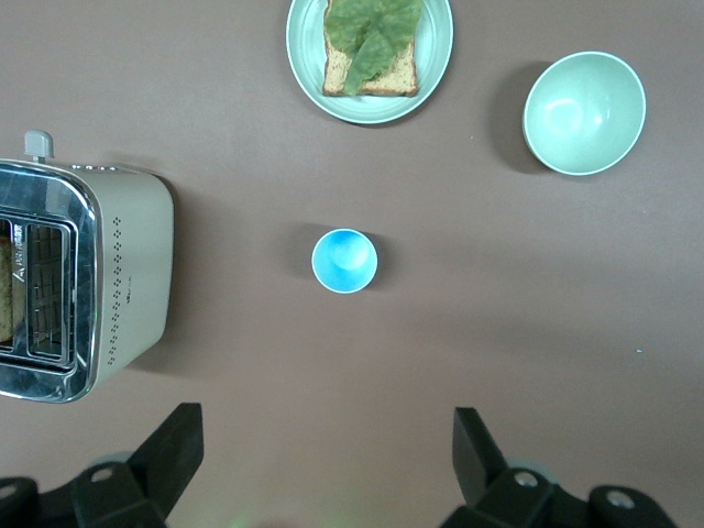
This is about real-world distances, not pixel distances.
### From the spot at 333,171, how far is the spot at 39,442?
about 63.0cm

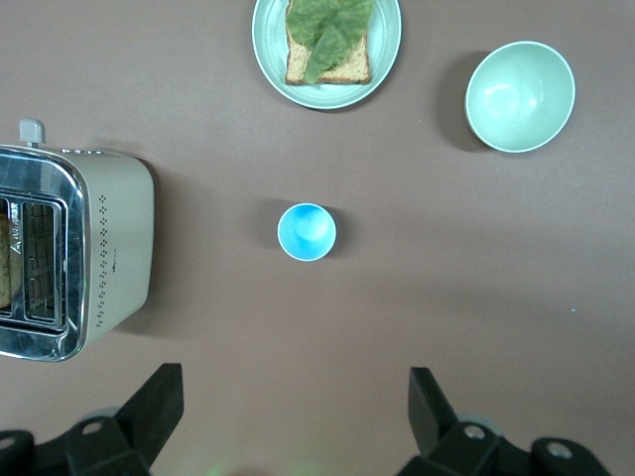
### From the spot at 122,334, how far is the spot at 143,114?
about 35.9cm

